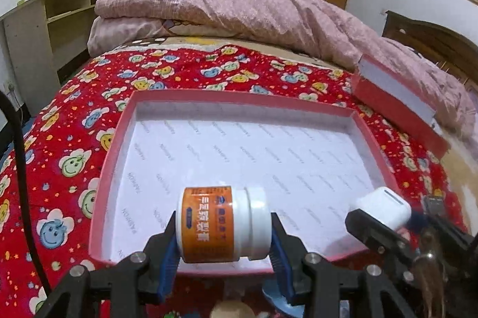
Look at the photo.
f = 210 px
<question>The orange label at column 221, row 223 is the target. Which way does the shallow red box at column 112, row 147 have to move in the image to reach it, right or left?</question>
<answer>right</answer>
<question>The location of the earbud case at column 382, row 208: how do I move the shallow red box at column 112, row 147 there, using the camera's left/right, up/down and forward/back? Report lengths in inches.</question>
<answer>right by 8.3 in, down by 1.8 in and back by 1.5 in</answer>
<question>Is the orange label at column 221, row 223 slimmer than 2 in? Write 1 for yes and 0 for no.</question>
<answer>1</answer>
